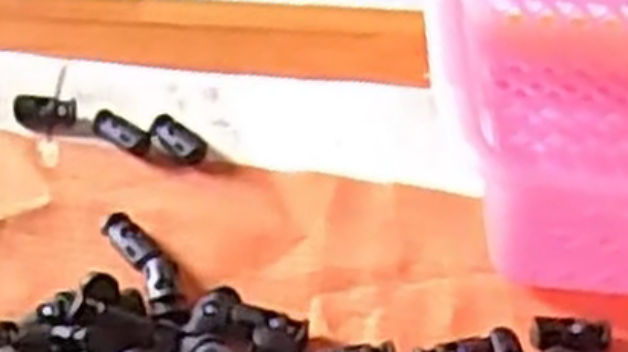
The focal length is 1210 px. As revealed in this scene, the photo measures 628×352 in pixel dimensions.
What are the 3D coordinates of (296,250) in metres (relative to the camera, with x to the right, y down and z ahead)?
(-0.007, 0.029, 0.475)

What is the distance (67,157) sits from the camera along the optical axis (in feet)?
1.65

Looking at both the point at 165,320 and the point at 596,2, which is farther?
the point at 596,2

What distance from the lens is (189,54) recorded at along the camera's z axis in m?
0.58

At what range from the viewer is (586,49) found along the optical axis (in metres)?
0.58

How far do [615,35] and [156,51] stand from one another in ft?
0.71

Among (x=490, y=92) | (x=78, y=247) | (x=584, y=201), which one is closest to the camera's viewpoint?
(x=584, y=201)

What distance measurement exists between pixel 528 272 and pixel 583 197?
44mm

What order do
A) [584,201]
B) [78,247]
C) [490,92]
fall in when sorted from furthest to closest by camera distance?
[490,92]
[78,247]
[584,201]

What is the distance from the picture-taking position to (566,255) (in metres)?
0.45

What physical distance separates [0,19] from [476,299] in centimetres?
27.8

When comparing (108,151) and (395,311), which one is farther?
(108,151)

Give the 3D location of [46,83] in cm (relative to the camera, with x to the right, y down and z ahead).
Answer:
(-11.9, -4.1, 53.2)

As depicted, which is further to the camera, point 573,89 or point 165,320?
point 573,89

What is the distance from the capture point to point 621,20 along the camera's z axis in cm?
58.2

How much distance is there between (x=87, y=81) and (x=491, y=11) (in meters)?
0.19

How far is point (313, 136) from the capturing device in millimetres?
526

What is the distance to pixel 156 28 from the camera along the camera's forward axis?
1.924 feet

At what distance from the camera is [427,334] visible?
447 mm

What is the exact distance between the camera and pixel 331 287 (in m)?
0.46

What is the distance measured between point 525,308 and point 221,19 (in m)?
0.22

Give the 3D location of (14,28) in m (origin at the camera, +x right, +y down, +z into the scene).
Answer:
(-0.147, -0.073, 0.584)

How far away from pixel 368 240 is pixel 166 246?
79 mm
